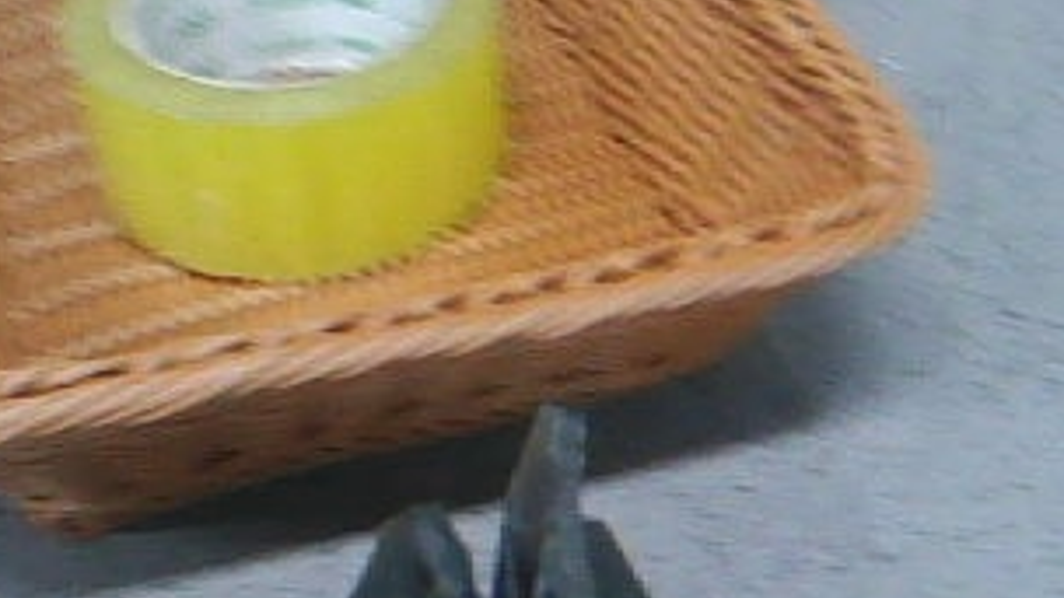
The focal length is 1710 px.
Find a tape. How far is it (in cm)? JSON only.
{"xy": [288, 50], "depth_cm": 49.5}
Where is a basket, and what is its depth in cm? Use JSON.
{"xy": [708, 152], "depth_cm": 43.9}
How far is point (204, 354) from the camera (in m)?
0.331
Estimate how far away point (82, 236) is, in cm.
45.2
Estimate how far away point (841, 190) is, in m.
0.383
